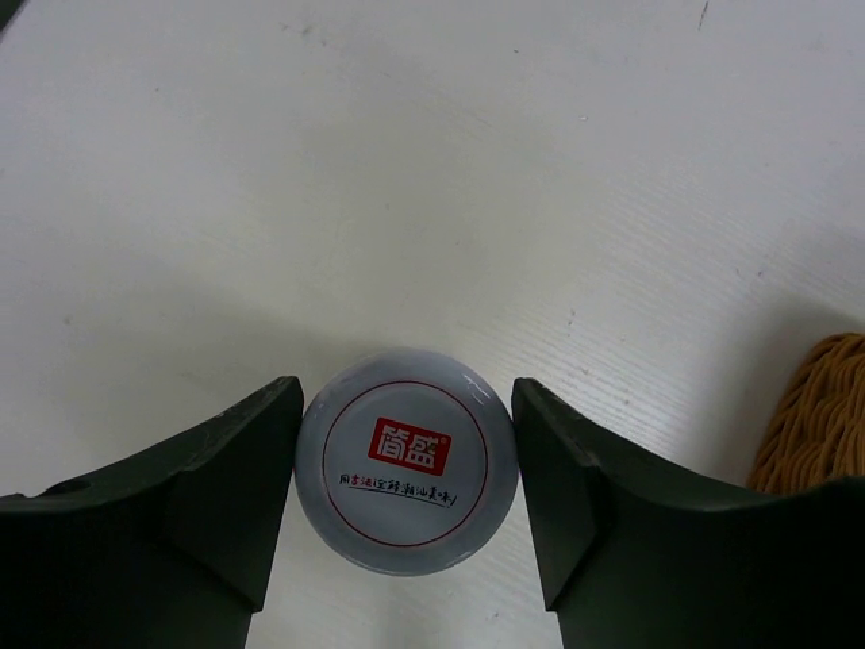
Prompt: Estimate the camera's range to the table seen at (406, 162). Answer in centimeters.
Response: Approximately 25.2 cm.

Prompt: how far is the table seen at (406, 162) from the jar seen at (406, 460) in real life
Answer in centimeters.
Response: Approximately 16.0 cm.

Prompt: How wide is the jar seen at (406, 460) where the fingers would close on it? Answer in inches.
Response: Approximately 2.4 in.

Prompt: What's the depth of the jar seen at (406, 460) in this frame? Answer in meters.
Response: Approximately 0.140 m.

